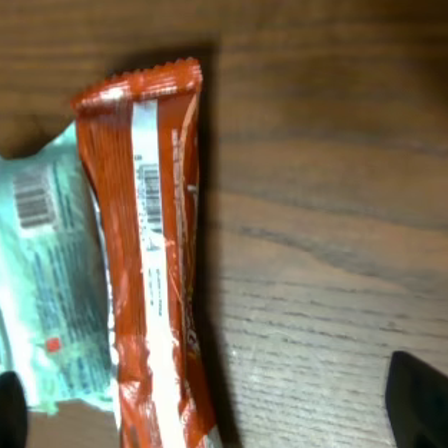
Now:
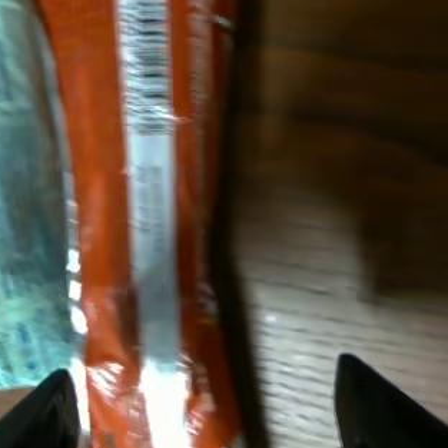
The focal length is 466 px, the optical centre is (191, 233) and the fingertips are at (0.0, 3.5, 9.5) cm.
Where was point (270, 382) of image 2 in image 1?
[236, 394]
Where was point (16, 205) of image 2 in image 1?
[76, 287]
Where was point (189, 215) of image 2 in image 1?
[178, 294]
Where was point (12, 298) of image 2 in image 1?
[74, 342]
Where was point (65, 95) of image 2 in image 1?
[105, 226]
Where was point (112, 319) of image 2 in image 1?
[134, 354]
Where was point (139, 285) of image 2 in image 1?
[150, 334]
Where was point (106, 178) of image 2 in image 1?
[129, 273]
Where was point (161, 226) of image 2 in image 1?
[161, 301]
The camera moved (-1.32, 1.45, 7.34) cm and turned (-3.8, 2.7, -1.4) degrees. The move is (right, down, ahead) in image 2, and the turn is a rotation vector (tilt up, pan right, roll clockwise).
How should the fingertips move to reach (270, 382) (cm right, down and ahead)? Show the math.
Same point in image 1: (236, 394)
Lens distortion: small
Corrected for the turn = (236, 394) rotated by (3.8, -2.7, 1.4) degrees = (210, 360)
Disparity in x = 210 - 270 = -60 px
Pixels from centre = 210 - 191 = 19 px
Depth = (focal length * move right - pixels from centre * move ahead) / disparity = (466 * (-1.32) - 19 * 7.34) / (-60) = (-615.12 - 139.46) / (-60) = -754.58 / (-60) = 12.6 cm
Right of the camera = (x - centre x) * depth / focal length = (270 - 191) * 12.6 / 466 = 2.1 cm
Down from the camera = (y - centre y) * depth / focal length = (382 - 233) * 12.6 / 466 = 4.0 cm
From the fingertips = (right, down, depth) - fingertips = (2.1, 4.0, 12.6) - (0.0, 3.5, 9.5) = (2.1, 0.5, 3.1) cm
Between the fingers? no
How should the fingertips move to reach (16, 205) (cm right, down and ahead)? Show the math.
Same point in image 1: (76, 287)
Lens distortion: small
Corrected for the turn = (76, 287) rotated by (3.8, -2.7, 1.4) degrees = (52, 253)
Disparity in y = 253 - 205 = 48 px
Pixels from centre = 253 - 233 = 20 px
Depth = (focal length * move down - pixels from centre * move ahead) / disparity = (466 * 1.45 - 20 * 7.34) / 48 = (675.7 - 146.8) / 48 = 528.9 / 48 = 11.0 cm
Right of the camera = (x - centre x) * depth / focal length = (16 - 191) * 11.0 / 466 = -4.1 cm
Down from the camera = (y - centre y) * depth / focal length = (205 - 233) * 11.0 / 466 = -0.7 cm
From the fingertips = (right, down, depth) - fingertips = (-4.1, -0.7, 11.0) - (0.0, 3.5, 9.5) = (-4.1, -4.2, 1.5) cm
Between the fingers? no
